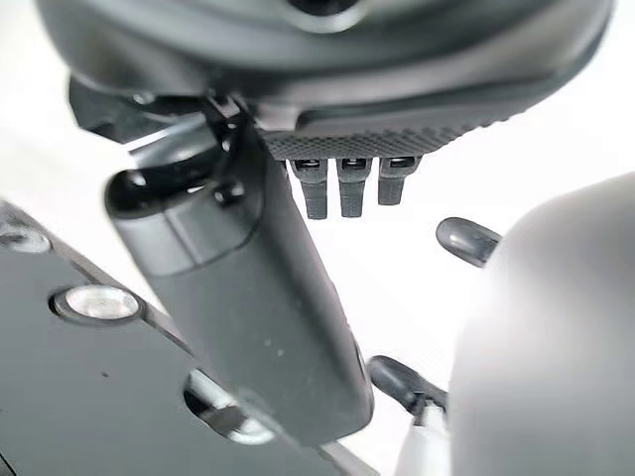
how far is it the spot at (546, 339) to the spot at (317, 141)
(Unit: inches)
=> Estimated: 6.3 in.
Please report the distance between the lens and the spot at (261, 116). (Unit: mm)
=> Close to 60 mm.
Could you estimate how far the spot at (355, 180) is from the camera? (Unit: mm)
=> It's roughly 148 mm from the lens.
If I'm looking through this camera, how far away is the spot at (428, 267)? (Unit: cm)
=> That's 54.3 cm.
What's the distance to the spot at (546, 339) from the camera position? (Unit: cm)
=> About 15.3 cm.
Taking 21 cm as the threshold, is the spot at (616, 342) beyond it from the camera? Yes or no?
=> No
